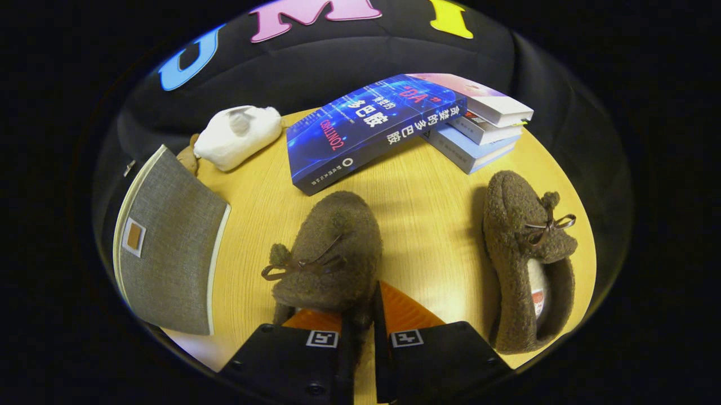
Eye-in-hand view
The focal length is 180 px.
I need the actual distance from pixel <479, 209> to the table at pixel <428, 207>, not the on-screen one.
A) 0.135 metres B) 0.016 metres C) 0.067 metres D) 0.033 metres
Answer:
C) 0.067 metres
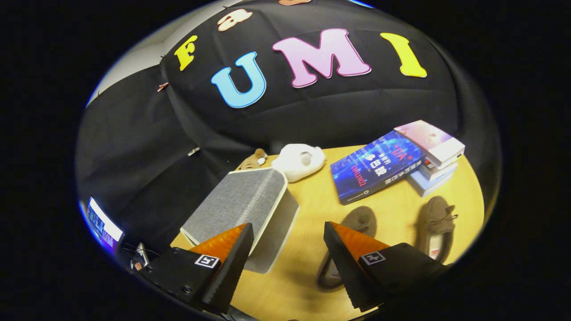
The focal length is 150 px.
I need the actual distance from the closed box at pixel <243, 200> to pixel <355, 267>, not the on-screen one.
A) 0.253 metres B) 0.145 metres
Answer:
A) 0.253 metres
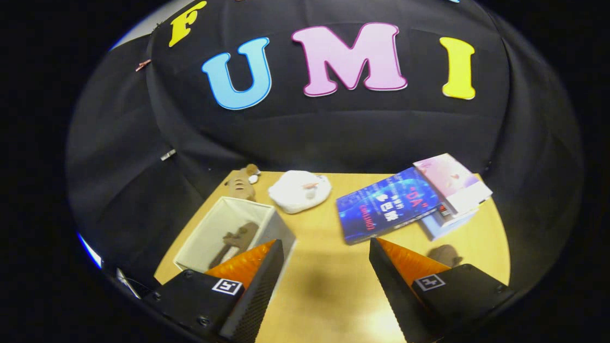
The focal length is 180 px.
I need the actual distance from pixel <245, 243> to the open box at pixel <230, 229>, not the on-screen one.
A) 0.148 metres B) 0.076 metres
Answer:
B) 0.076 metres
